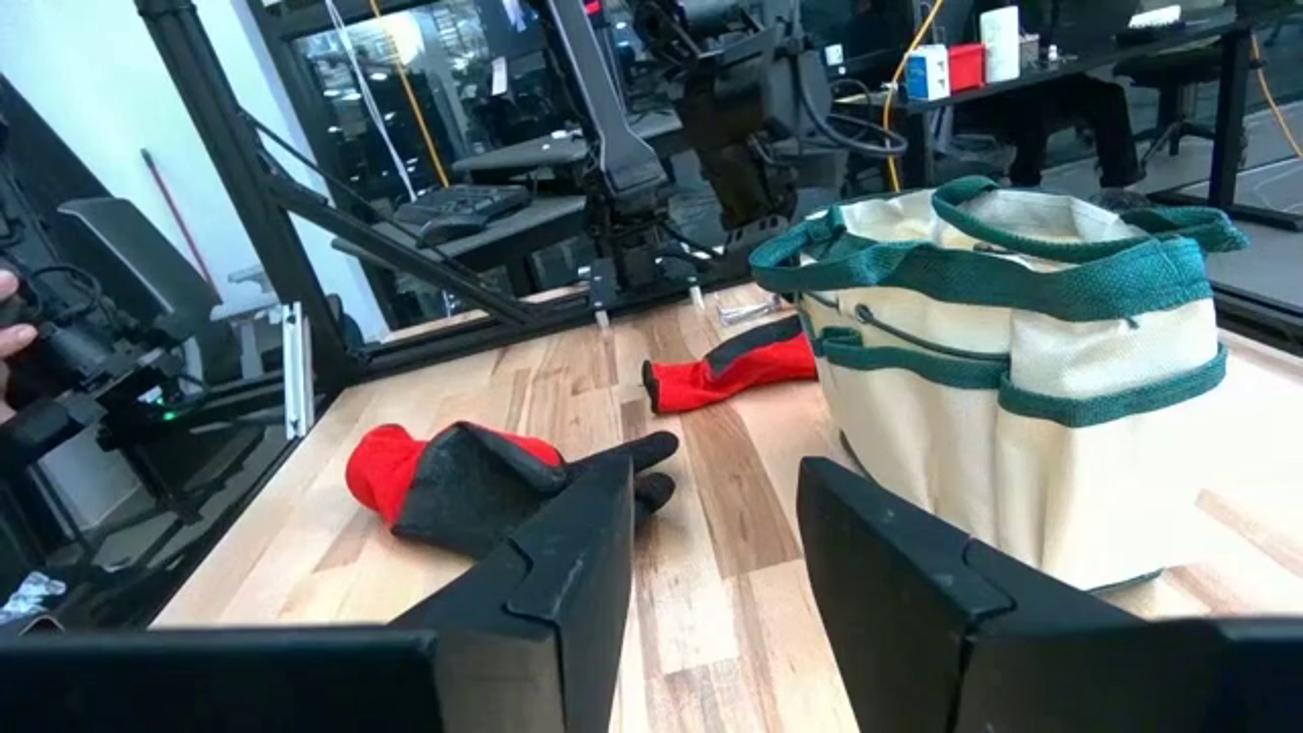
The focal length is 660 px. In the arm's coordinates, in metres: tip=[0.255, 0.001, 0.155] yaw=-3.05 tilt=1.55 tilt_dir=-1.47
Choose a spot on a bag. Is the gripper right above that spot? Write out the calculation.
Bag: at (1018, 367)
Going straight down, the gripper lands: below the picture
Offset right in the picture ~ 0.102 m
Offset up in the picture ~ 0.114 m
Picture right, in the arm's axes = (cos(yaw), sin(yaw)) = (cos(-3.05), sin(-3.05)) = (-0.996, -0.091)
Picture up, in the arm's axes = (-sin(yaw), cos(yaw)) = (0.091, -0.996)
Move = offset right * picture right + offset up * picture up = 0.102 * (-0.996, -0.091) + 0.114 * (0.091, -0.996) = (-0.091, -0.123) m
Goal = tip + move = (0.255, 0.001) + (-0.091, -0.123) = (0.164, -0.122) m
Length of the move = sqrt((-0.091)**2 + (-0.123)**2) = 0.153 m
Lined up (within 0.02 m)? 0.153 >= 0.02, so no
